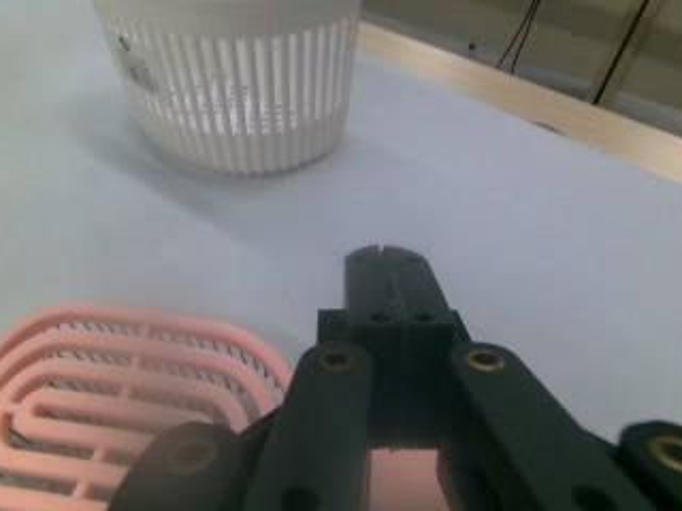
Measured from the camera, the closer of the spot at (177, 326) and the spot at (284, 52) is the spot at (177, 326).
Along the camera's viewing axis, the spot at (288, 241) is 23.6 centimeters out.
Between the spot at (122, 60) and the spot at (655, 437), the one that comes first in depth is the spot at (655, 437).
The distance from the camera to the spot at (88, 124) comes out to 29.8 centimeters.
distance from the spot at (229, 254) to the spot at (177, 326) is roughly 7.7 centimeters
The segment joining the spot at (284, 52) and the spot at (655, 437) has a length of 21.0 centimeters.
The spot at (122, 60) and the spot at (88, 124) sit about 7.9 centimeters from each other.
